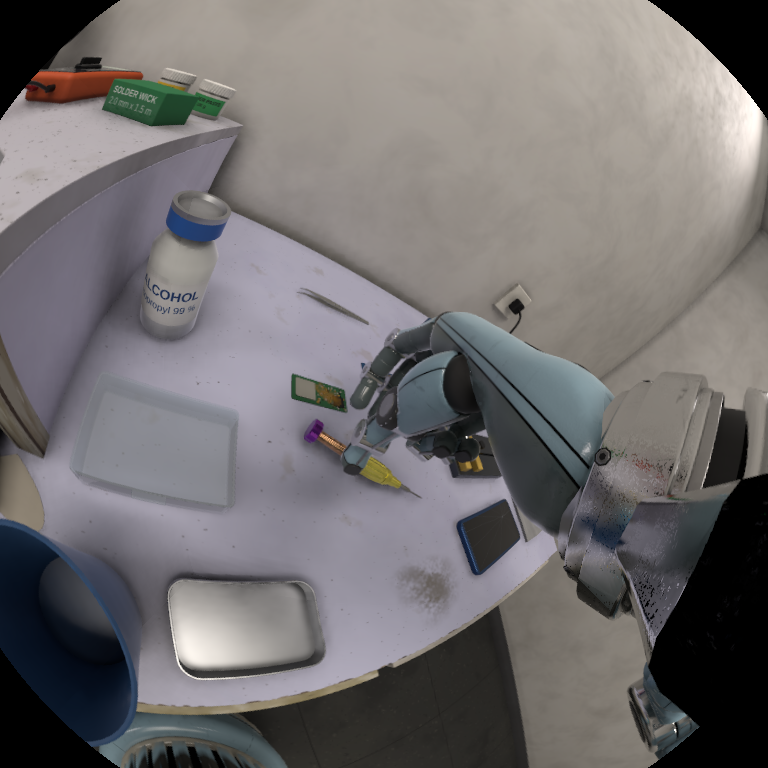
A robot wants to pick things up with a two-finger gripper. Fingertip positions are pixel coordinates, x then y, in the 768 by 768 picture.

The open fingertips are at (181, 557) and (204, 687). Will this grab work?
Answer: No

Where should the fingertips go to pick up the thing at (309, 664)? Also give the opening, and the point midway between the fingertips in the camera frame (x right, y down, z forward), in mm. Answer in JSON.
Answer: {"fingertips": [[237, 563], [259, 687]], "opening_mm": 83, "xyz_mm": [-79, 139, 103]}

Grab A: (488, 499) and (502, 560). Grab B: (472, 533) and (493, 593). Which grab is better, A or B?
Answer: A

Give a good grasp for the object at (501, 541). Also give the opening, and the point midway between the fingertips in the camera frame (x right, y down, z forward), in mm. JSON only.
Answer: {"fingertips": [[479, 502], [502, 562]], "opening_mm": 90, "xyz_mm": [139, 193, 310]}

